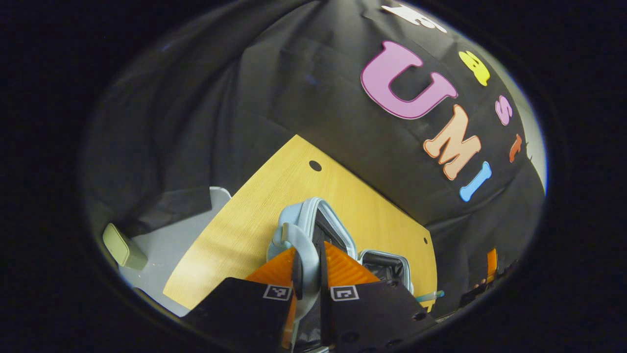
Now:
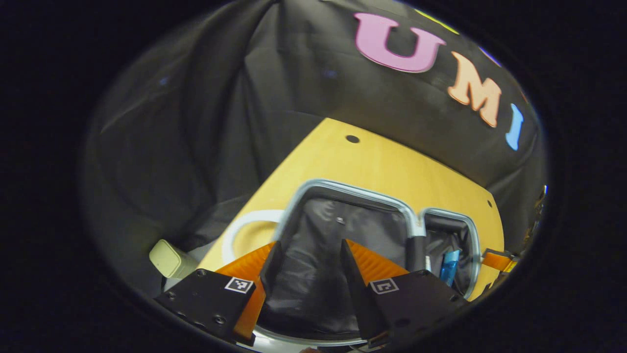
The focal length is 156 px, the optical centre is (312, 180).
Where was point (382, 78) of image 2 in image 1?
[367, 114]
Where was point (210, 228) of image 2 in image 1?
[153, 216]
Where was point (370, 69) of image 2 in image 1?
[360, 101]
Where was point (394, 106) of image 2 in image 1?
[365, 142]
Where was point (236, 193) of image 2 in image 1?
[184, 185]
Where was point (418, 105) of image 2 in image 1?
[388, 147]
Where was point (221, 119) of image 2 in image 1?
[193, 107]
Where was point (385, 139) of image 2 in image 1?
[344, 169]
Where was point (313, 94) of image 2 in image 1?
[293, 108]
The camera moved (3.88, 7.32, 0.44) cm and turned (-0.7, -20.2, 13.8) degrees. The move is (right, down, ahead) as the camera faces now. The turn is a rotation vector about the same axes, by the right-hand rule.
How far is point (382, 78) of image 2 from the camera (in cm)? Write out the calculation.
In image 1: (367, 114)
Lens distortion: too large to triangulate
Depth by eye ≈ 40.4 cm
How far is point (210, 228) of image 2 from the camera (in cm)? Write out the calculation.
In image 1: (153, 216)
Lens distortion: too large to triangulate
Depth by eye ≈ 80.2 cm
